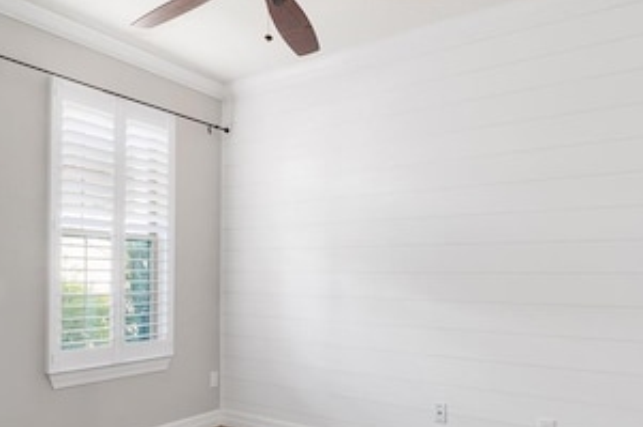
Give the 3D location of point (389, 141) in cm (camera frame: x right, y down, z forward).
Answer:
(42, -43, 374)

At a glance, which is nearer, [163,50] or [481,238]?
[481,238]

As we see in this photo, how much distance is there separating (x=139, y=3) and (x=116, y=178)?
1.04 meters

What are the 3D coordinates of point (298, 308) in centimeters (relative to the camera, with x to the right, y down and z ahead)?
(-17, 68, 403)

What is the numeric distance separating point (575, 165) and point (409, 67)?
119 centimetres

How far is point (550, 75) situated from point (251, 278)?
240 centimetres

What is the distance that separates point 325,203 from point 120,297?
148 centimetres

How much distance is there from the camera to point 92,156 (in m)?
3.55

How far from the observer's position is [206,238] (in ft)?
14.3

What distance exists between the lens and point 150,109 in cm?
396

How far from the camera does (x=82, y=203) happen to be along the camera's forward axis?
3.46m

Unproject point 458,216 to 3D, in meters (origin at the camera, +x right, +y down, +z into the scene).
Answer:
(0.79, 0.04, 3.43)

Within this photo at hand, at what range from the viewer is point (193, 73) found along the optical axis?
14.1 ft

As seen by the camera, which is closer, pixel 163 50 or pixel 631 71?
pixel 631 71

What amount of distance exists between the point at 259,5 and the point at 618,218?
7.18ft

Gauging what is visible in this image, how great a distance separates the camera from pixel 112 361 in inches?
138

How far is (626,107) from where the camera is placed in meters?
2.98

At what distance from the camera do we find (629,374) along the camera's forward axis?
2823 millimetres

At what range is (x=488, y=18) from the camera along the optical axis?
344cm

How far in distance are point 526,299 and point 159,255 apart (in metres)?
2.38
